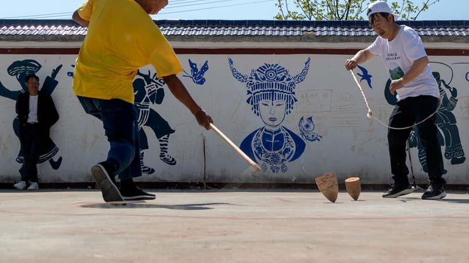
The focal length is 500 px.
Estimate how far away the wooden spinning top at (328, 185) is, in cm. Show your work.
Endpoints: (324, 174), (334, 202)
True size ≈ 25.4 cm
Size in the image = sqrt((334 - 324)^2 + (202 - 174)^2) = 30 px
Distance = focal length * true size / size in the image = 500 * 25.4 / 30 = 423.3 cm
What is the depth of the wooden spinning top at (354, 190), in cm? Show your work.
Endpoints: (351, 177), (355, 200)
True size ≈ 21.4 cm
Size in the image = sqrt((355 - 351)^2 + (200 - 177)^2) = 23 px
Distance = focal length * true size / size in the image = 500 * 21.4 / 23 = 465.2 cm
